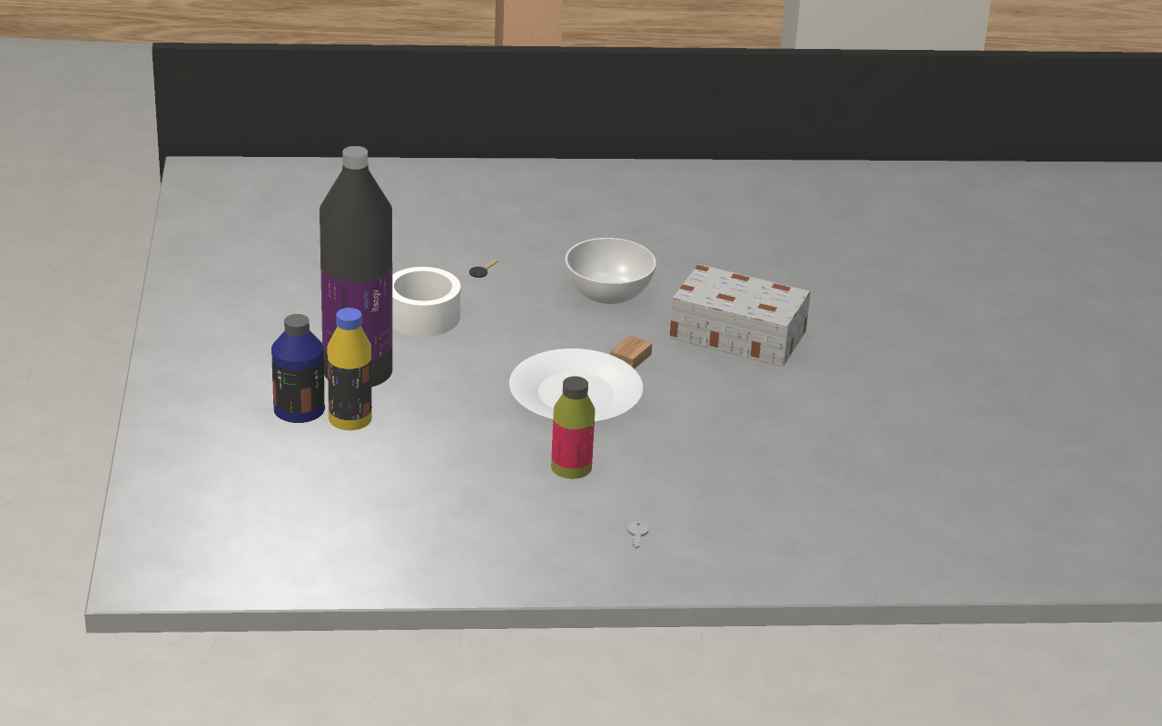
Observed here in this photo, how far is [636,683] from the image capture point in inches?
142.07

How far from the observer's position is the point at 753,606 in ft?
8.368

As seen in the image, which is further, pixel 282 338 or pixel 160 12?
pixel 160 12

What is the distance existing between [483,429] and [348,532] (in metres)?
0.261

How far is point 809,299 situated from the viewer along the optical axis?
300.9 centimetres

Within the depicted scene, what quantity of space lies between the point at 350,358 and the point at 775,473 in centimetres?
52.8

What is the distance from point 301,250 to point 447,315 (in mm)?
290

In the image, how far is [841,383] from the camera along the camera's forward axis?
115.66 inches

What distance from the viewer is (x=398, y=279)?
302.1 cm

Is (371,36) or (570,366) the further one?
(371,36)

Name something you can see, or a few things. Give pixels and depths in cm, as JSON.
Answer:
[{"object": "block", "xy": [633, 350], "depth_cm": 294.9}]

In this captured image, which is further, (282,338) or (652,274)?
(652,274)

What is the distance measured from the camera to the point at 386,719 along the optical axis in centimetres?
351.5

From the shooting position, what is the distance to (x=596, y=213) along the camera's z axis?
3284mm

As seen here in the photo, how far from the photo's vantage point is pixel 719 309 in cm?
295.8

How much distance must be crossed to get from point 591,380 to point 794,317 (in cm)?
27.7

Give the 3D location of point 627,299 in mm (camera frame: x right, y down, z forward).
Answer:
(62, -84, 3059)

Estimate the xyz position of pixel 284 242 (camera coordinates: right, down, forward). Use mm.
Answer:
(-410, -166, 3178)
